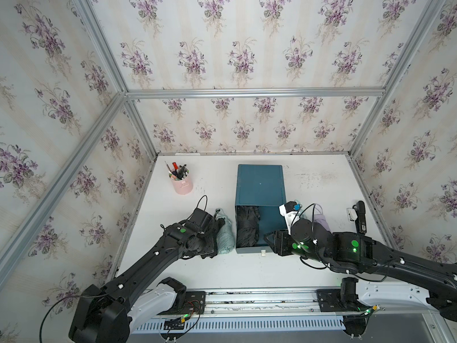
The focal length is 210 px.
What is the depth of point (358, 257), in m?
0.444
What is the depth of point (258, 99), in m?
1.029
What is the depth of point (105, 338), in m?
0.382
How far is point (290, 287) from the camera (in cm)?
78.3
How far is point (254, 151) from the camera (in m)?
1.272
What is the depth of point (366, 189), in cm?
113.8
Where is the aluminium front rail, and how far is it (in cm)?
(216, 303), 76.2 cm
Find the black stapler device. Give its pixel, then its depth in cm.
(357, 214), 93.9 cm
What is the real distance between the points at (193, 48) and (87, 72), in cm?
39.9
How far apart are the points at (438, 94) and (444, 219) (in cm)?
45.0
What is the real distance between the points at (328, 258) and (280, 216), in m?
0.186
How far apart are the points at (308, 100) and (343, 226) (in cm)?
62.0
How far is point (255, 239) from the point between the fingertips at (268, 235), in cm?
6.0
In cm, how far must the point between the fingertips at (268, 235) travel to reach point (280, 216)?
9.1
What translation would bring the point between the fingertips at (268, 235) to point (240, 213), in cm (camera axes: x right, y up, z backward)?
-9.1, 5.4, -8.9
